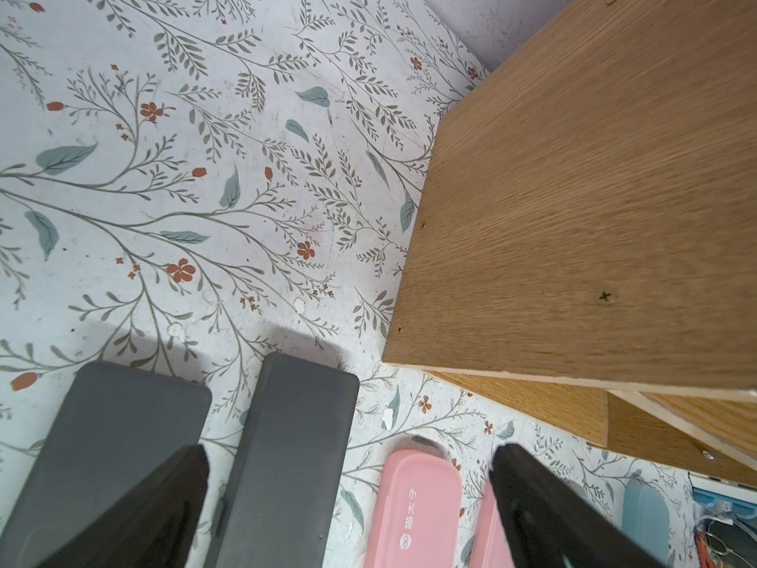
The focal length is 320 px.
lateral and vertical fingertip move to the pink case located at [419, 493]: right: 0.048 meters and down: 0.162 meters
end effector to the pink case located at [419, 493] axial: 0.089 meters
